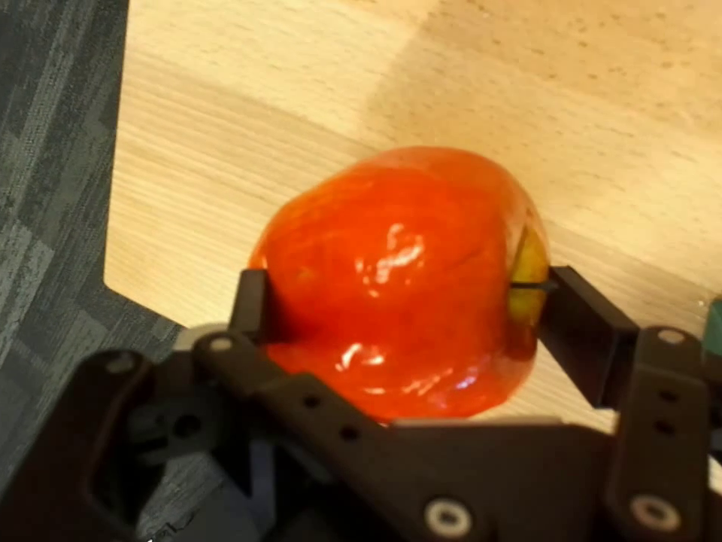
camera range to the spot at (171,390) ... 0.11 m
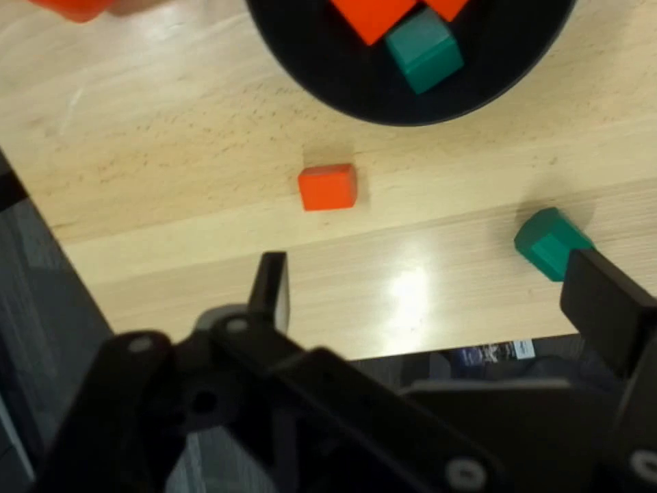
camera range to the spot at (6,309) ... 1.74 m
